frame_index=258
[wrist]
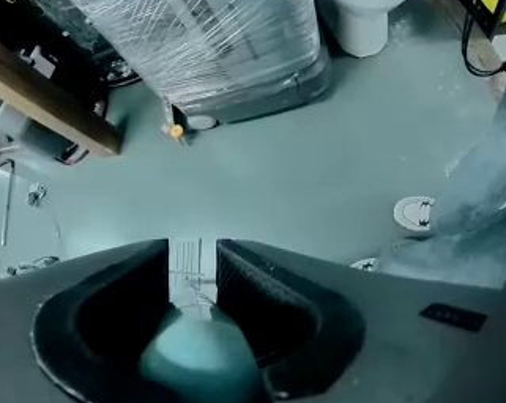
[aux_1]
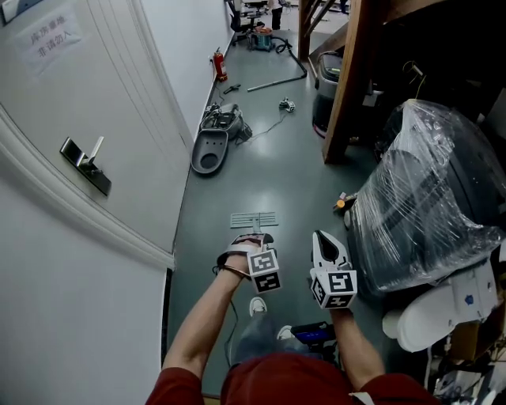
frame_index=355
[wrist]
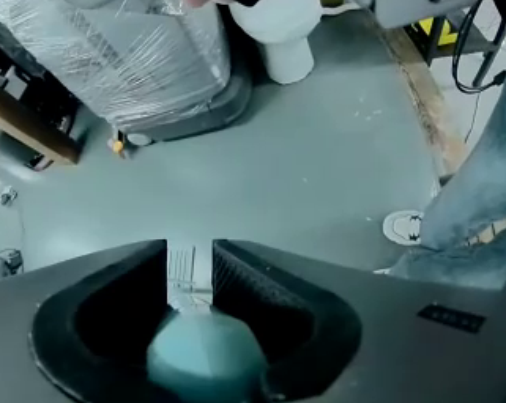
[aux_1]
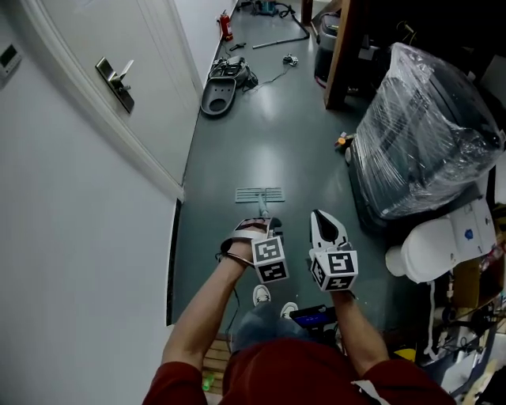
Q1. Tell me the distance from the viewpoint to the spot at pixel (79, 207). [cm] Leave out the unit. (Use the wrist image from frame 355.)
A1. 120.2

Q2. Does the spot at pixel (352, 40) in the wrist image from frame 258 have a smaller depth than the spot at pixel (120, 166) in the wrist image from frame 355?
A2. Yes.

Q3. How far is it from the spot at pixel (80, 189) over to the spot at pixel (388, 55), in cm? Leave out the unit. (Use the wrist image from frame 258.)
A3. 186.8

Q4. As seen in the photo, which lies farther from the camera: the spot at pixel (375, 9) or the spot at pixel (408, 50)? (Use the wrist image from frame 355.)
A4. spot at pixel (408, 50)

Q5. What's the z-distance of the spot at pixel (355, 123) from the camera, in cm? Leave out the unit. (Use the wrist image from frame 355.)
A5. 100.1

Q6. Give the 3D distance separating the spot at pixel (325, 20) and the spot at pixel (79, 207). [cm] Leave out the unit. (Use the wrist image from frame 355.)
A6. 189.2

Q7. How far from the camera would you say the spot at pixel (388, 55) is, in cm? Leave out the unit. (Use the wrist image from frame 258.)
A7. 96.2

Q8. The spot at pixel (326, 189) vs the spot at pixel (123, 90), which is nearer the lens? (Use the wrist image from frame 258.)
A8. spot at pixel (326, 189)

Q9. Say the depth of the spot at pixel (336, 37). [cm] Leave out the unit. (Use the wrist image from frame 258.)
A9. 99.4

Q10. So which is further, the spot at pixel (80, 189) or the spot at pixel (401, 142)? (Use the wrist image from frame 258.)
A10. spot at pixel (80, 189)

